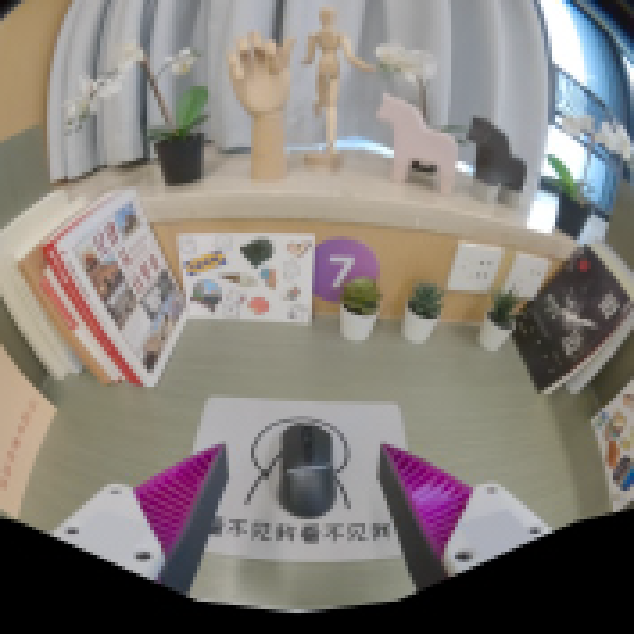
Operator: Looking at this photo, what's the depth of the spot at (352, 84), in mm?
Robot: About 616 millimeters
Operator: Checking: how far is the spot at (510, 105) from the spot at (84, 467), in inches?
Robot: About 45.4 inches
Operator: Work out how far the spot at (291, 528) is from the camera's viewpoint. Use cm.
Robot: About 27.2 centimeters
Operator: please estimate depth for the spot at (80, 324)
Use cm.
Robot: About 32.0 centimeters
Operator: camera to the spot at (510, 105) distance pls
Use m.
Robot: About 0.552 meters
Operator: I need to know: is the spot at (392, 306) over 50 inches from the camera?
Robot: No
